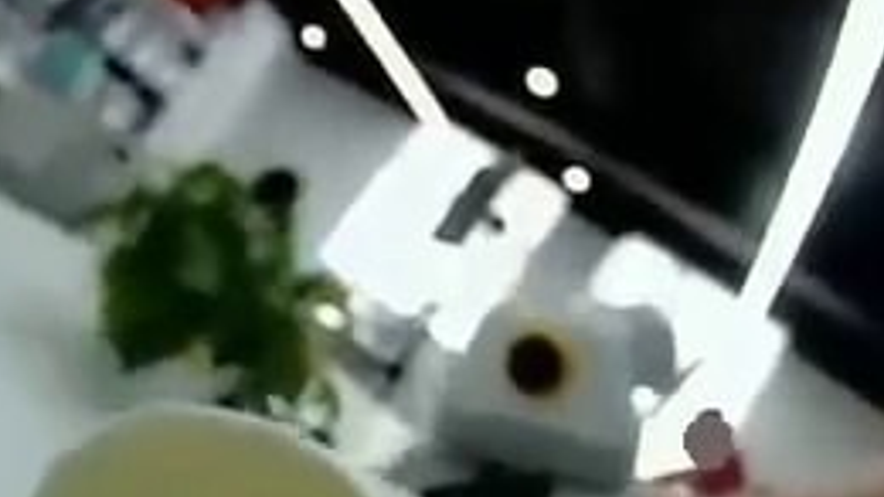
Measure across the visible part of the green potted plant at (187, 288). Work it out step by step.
True size ≈ 29.4 cm
Opposite edges: (100, 280), (341, 304)
Size in pixels = √((341 − 100)² + (304 − 280)²) = 242 px
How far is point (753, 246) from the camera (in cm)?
466.4
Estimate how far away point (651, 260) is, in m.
5.75
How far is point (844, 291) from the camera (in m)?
4.44
